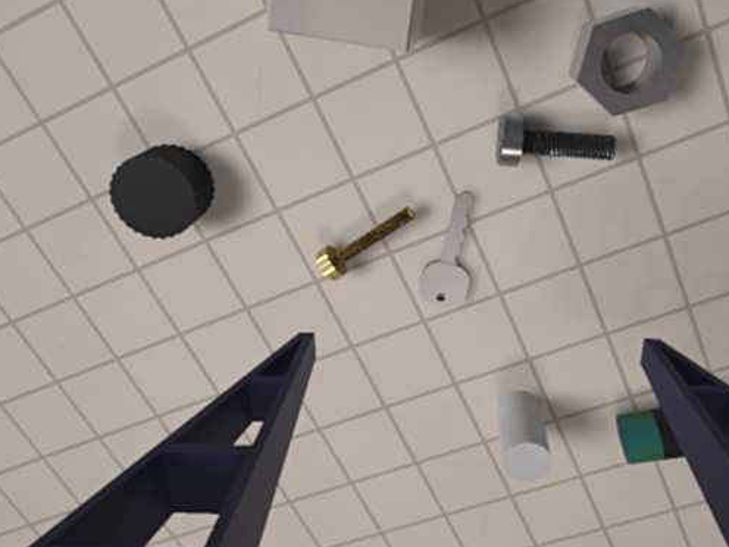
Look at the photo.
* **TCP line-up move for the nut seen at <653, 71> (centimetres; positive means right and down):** [6, -6]
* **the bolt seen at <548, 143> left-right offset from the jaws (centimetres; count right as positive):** 3
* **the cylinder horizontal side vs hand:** right
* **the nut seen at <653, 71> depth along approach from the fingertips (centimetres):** 9
